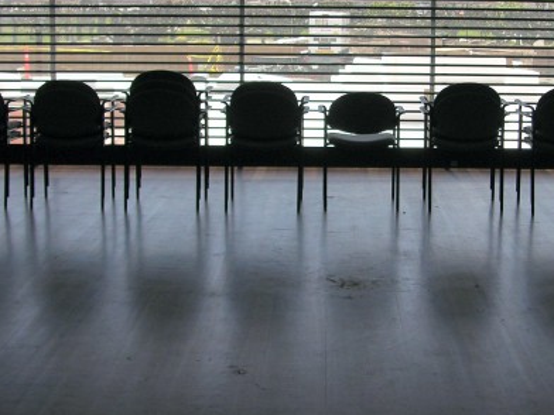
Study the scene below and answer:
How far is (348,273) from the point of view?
6.16 meters

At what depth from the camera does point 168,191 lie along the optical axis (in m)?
9.06

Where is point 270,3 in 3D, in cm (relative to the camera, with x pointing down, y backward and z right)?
(-198, -1007, -6)

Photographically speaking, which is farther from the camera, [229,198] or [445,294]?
[229,198]

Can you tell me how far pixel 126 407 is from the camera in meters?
4.08

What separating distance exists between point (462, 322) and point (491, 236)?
2.11 m

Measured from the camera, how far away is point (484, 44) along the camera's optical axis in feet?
32.8

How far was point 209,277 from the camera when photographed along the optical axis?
20.0 ft

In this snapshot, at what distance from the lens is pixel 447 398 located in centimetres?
414

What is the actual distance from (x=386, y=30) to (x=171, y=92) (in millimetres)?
2830

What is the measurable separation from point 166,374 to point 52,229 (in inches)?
128

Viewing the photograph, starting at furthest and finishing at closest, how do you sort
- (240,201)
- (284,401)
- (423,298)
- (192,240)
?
(240,201), (192,240), (423,298), (284,401)

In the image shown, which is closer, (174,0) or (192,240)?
(192,240)

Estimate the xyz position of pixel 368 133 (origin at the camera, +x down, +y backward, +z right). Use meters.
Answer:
(-0.60, -8.43, 0.74)

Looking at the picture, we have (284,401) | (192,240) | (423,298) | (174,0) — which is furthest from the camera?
(174,0)

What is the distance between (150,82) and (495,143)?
2836mm

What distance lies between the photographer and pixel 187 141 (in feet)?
26.9

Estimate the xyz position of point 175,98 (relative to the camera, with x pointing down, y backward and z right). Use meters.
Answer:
(-0.84, -8.05, -0.77)

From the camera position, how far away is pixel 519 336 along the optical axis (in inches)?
194

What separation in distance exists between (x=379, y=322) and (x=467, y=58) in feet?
17.7

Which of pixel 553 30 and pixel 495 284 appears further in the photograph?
pixel 553 30

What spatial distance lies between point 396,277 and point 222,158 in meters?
4.64

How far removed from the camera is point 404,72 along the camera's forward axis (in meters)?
10.1
